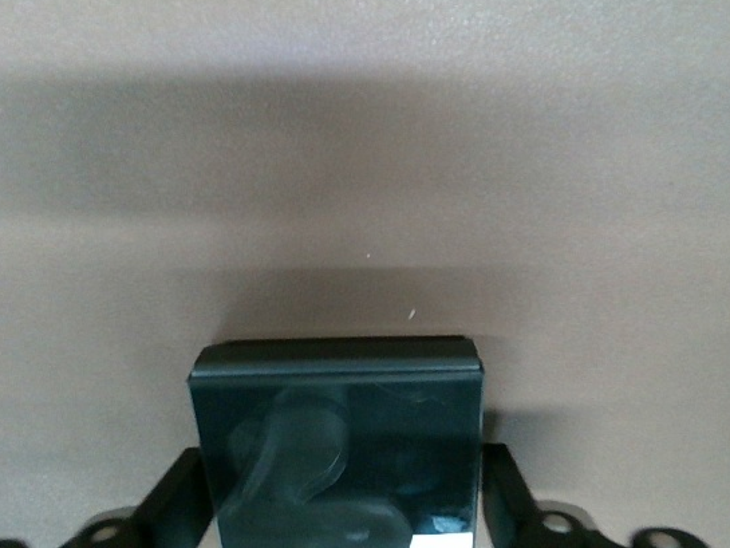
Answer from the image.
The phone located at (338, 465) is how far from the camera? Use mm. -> 131 mm
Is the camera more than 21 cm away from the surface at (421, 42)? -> no
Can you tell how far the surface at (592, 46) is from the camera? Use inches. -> 4.3 in
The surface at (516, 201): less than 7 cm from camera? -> no
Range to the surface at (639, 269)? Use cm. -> 12.7 cm
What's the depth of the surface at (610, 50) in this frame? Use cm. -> 10.9 cm
